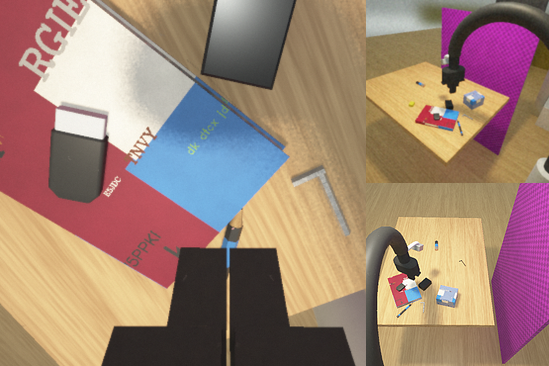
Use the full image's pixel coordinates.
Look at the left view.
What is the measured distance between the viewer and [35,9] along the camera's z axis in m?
0.200

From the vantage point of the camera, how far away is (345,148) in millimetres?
234

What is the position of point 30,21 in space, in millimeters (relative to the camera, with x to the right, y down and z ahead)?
(-70, -75, 203)

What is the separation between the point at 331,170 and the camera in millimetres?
240

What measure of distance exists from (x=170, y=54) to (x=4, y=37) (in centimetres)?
7.8

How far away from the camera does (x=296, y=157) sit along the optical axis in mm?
239

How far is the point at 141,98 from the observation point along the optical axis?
0.214 m

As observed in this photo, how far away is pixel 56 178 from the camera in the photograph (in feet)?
0.736

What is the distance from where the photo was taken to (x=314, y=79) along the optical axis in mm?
219

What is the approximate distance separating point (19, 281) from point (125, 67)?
17.1 cm

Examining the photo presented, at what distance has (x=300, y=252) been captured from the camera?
0.876ft

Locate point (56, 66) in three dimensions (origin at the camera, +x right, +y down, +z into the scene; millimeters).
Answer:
(-61, -56, 211)

